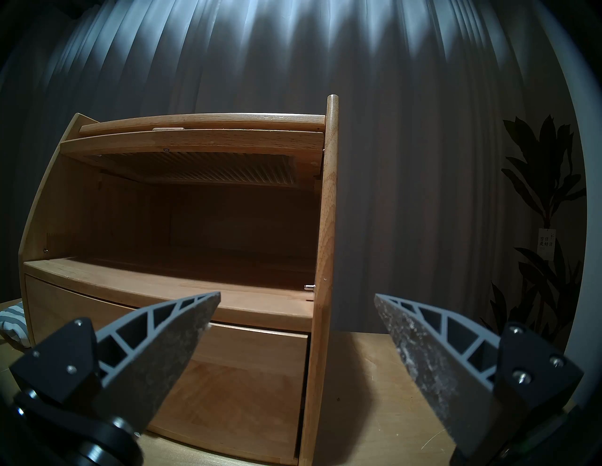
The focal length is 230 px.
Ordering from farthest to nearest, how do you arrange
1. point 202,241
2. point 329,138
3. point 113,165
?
1. point 202,241
2. point 113,165
3. point 329,138

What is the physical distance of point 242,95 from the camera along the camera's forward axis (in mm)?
1123

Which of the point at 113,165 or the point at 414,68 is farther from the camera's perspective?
the point at 414,68

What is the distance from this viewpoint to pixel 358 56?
42.02 inches

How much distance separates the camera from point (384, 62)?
1043 millimetres

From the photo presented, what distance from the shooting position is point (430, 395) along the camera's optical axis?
65 mm

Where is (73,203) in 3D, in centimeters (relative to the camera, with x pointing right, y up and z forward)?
(-34.4, 4.4, 29.5)

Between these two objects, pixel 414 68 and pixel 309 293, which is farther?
pixel 414 68

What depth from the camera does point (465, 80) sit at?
1.005 meters

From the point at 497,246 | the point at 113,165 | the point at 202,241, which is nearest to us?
the point at 113,165

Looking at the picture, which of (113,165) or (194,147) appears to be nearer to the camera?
(194,147)

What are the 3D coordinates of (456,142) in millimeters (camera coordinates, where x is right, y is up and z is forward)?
(770, 430, 1013)

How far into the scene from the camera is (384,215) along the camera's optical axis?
1.034 m

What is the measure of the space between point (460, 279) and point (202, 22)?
6.424 ft

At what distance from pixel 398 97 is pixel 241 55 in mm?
859

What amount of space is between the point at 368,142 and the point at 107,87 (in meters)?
1.600

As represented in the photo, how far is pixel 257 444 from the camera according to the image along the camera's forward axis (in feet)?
0.609

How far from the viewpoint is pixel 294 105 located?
1.110m

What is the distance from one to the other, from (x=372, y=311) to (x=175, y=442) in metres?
0.975

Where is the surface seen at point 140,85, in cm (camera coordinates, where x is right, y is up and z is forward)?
(-90.4, 84.1, 113.2)

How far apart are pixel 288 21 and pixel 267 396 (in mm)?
1622

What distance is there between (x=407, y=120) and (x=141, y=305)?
4.037ft

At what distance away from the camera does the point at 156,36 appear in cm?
113.5
